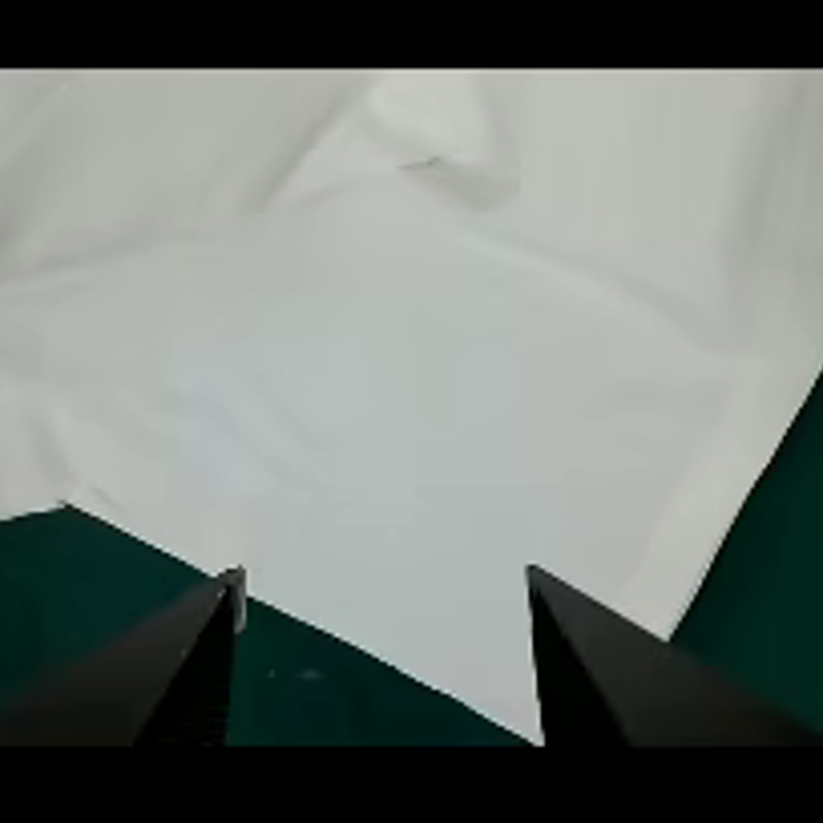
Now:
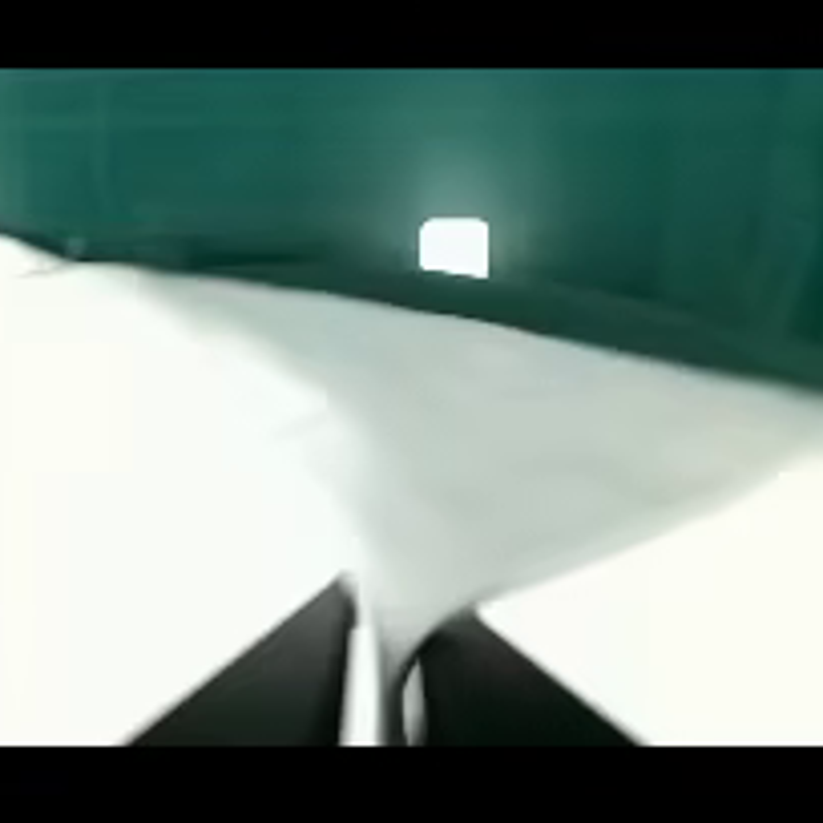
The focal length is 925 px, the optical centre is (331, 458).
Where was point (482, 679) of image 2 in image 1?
on the gripper
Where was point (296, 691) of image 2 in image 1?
on the gripper
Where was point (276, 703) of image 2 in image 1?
on the gripper
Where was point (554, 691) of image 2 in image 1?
on the gripper
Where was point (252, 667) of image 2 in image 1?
on the gripper
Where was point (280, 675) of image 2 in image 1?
on the gripper
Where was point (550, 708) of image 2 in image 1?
on the gripper
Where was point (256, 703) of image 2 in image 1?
on the gripper
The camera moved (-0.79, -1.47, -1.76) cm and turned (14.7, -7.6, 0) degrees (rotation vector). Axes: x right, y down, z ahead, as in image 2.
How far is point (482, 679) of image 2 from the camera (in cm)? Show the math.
Match in image 1: it moves with the camera, so can't triangulate
Depth by eye ≈ 12.3 cm
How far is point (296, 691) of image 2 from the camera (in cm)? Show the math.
Match in image 1: it moves with the camera, so can't triangulate
Depth by eye ≈ 11.8 cm
